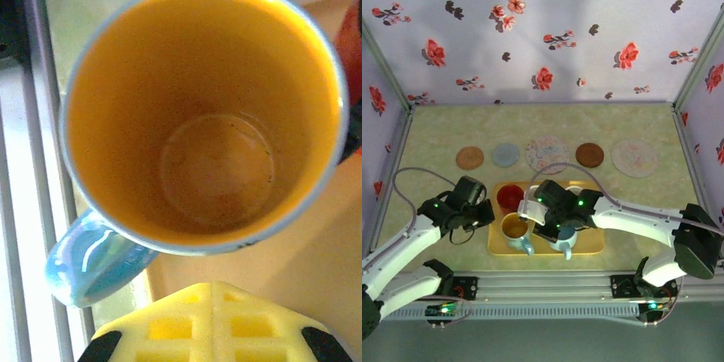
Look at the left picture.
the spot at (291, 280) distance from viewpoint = 17.9 centimetres
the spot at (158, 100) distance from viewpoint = 12.9 centimetres
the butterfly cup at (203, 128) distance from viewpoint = 15.3 centimetres
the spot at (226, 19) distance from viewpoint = 9.3 centimetres
